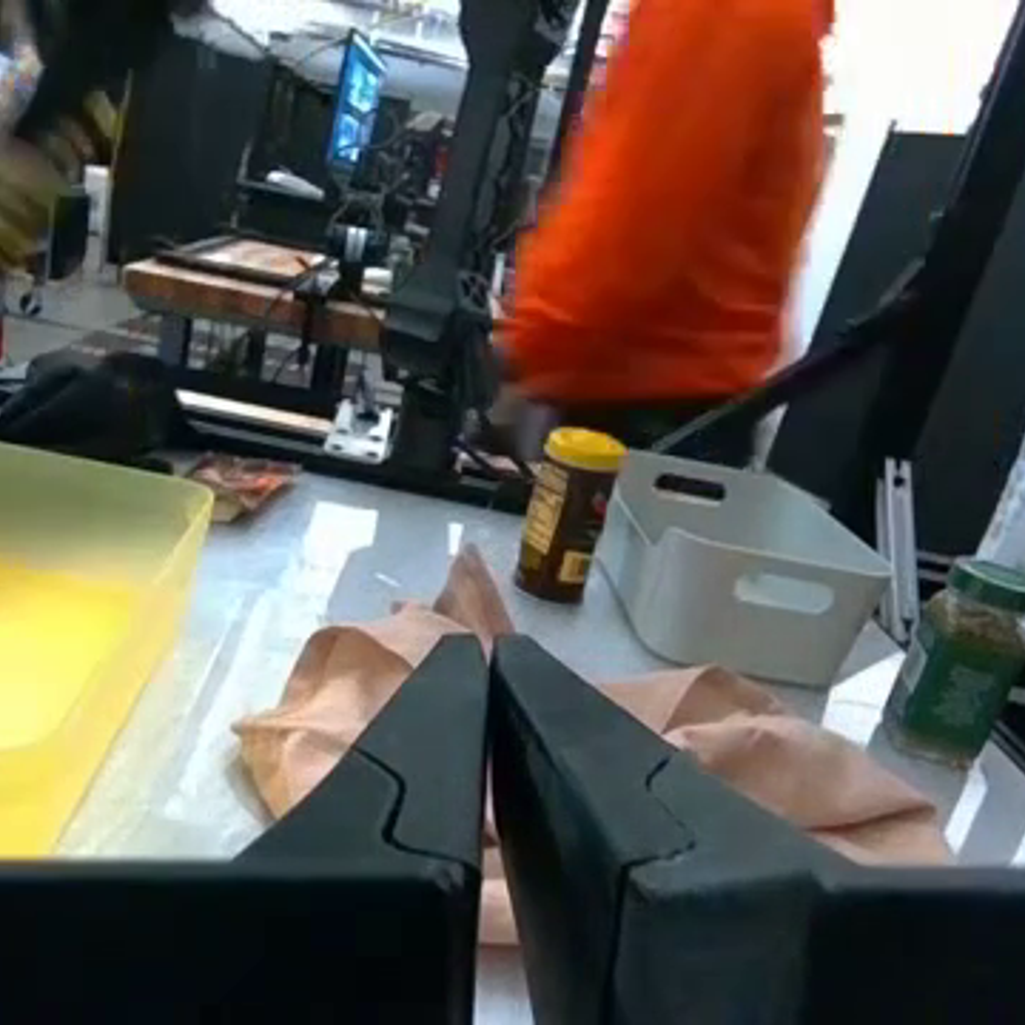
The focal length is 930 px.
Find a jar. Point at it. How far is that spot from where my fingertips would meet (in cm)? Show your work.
Where the fingertips would meet: pixel (492, 681), depth ≈ 11.0 cm
Jar: pixel (975, 642), depth ≈ 48.7 cm
Ahead = object depth - fingertip depth = 48.7 - 11.0 = 37.7 cm
Right of the fingertips ≈ 29.2 cm
Down from the fingertips ≈ 4.6 cm
Distance = √(ahead² + right² + down²) = √(37.7² + 29.2² + 4.6²) = 47.9 cm
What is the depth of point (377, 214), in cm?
189.0
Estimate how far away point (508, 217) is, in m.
0.72
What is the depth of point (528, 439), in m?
0.82
